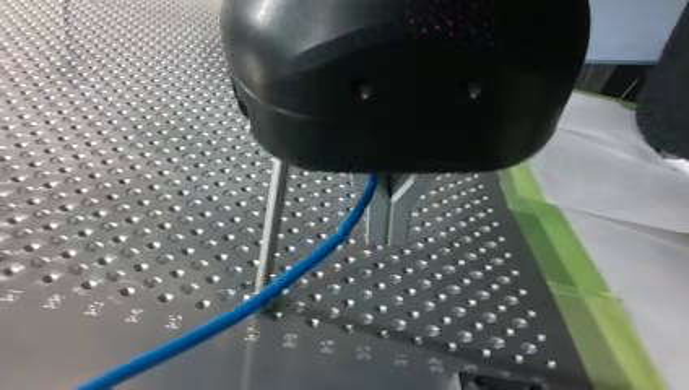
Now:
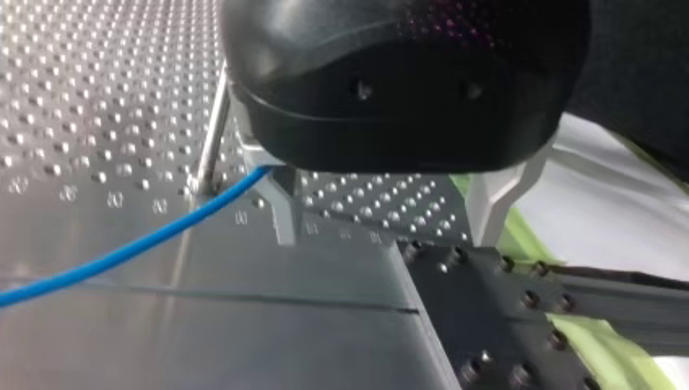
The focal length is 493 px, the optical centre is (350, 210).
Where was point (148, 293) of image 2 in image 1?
out of view
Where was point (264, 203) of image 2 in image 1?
[318, 322]
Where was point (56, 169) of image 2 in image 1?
[130, 292]
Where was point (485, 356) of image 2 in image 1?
out of view
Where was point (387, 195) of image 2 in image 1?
[462, 308]
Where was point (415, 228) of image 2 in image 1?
[488, 350]
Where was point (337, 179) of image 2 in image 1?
[406, 289]
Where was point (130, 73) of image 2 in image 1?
[223, 181]
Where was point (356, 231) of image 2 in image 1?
[415, 356]
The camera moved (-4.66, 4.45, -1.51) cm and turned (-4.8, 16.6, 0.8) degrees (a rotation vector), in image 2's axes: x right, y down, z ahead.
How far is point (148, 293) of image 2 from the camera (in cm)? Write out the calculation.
Same point in image 1: out of view, so can't triangulate
Estimated depth ≈ 20.1 cm
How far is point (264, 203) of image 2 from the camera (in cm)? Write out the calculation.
Same point in image 1: (318, 322)
Lens distortion: small
With the camera's turn undone = (318, 322) rotated by (4.8, -16.6, -0.8) degrees = (171, 286)
Parallax in x = 171 - 264 = -93 px
Pixels from centre = 171 - 350 = -179 px
Depth = (focal length × move right - pixels from centre × move ahead) / parallax = (493 × (-4.66) - (-179) × (-1.51)) / (-93) = (-2297.38 - 270.29) / (-93) = -2567.67 / (-93) = 27.6 cm
